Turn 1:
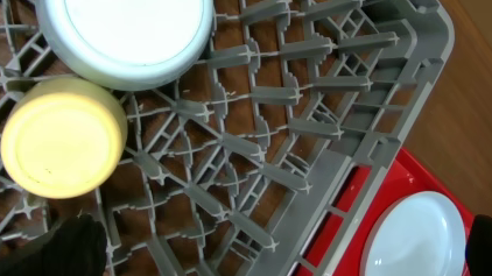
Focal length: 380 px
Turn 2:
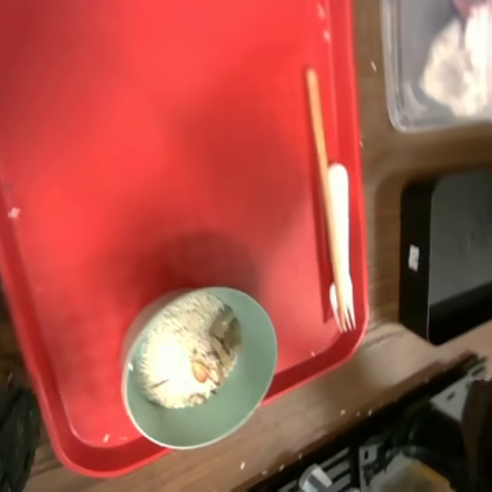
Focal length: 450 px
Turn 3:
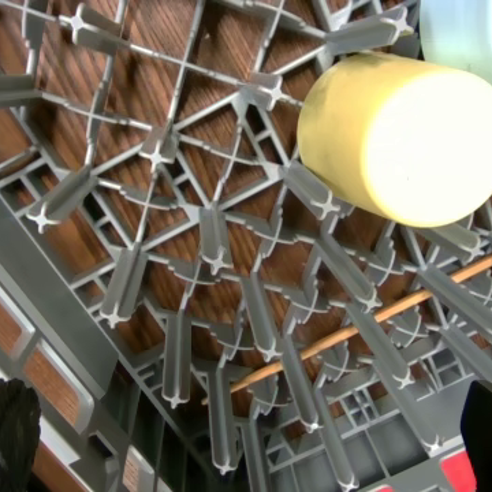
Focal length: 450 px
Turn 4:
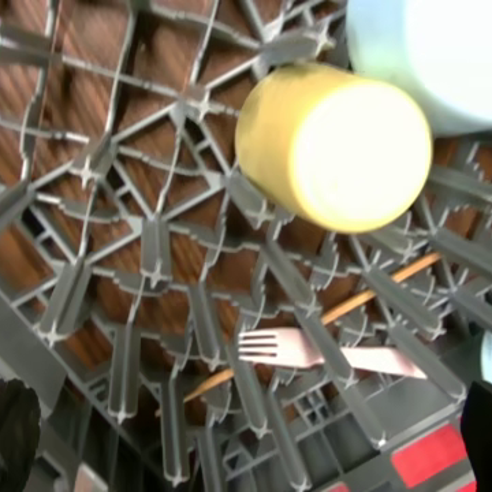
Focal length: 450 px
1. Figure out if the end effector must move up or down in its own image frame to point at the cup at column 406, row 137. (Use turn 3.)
up
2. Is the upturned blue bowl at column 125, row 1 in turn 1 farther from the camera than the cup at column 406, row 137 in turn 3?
yes
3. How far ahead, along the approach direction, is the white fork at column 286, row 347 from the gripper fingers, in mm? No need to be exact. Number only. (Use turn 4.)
158
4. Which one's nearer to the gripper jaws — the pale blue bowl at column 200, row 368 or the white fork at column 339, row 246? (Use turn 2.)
pale blue bowl
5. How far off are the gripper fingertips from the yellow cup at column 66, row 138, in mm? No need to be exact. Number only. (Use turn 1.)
155
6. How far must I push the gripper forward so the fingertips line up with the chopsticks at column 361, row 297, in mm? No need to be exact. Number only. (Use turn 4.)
183
